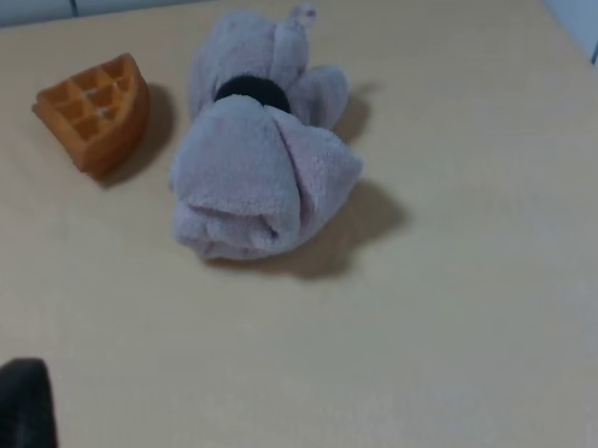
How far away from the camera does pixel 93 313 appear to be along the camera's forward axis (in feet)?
1.474

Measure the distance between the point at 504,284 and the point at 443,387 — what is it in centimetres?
8.5

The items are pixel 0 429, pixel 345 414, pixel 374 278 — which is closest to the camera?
pixel 0 429

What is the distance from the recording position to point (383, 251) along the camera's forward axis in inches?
18.79

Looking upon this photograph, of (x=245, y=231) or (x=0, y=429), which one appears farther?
(x=245, y=231)

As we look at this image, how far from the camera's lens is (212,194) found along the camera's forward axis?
41.0cm

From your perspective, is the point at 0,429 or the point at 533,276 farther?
the point at 533,276

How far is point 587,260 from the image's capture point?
47.2 centimetres

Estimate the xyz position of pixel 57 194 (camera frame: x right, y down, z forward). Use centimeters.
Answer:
(-16.6, -2.0, 51.3)

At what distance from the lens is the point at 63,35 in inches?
24.82

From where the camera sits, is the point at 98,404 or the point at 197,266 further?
the point at 197,266

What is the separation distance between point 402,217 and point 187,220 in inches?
5.96

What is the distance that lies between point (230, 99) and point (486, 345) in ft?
0.690

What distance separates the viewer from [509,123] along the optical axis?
21.88 inches

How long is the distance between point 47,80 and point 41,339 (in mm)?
244

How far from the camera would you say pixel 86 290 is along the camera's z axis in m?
0.460

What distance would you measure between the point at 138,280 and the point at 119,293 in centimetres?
1.4

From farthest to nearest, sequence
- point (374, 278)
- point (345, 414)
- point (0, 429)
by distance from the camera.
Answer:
point (374, 278) > point (345, 414) > point (0, 429)

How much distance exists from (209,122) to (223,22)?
4.08 inches

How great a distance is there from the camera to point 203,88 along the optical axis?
50.4cm

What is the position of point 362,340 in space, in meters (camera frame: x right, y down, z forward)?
(0.037, 0.069, 0.434)

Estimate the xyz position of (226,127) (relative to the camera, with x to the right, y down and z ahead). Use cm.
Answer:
(-4.2, -5.6, 42.4)

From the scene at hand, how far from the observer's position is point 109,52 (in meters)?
0.616
